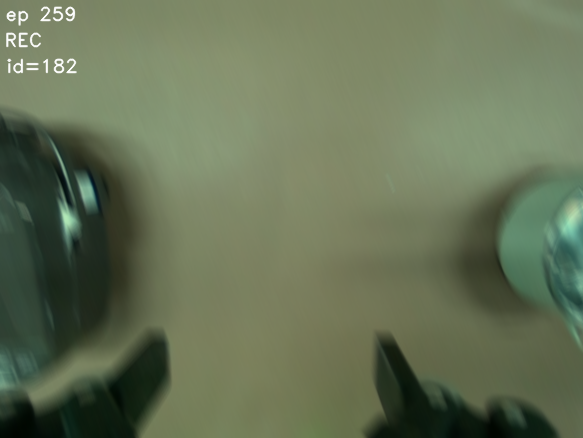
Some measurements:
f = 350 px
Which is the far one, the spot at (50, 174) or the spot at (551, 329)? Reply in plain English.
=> My answer is the spot at (551, 329).
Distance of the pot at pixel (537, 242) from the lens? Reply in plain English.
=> Roughly 521 millimetres.
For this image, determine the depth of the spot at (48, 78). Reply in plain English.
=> Maybe 597 millimetres.
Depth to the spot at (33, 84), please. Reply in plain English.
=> 599 millimetres from the camera.
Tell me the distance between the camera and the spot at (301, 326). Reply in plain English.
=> Estimated at 658 millimetres.
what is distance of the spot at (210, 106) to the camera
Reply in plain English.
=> I'd estimate 605 millimetres.
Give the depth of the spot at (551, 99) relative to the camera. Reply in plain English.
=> I'd estimate 606 millimetres.
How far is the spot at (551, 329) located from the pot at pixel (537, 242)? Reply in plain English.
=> About 252 millimetres apart.
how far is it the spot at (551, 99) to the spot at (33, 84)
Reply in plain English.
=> They're about 892 millimetres apart.
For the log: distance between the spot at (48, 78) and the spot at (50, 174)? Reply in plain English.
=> The distance is about 235 millimetres.
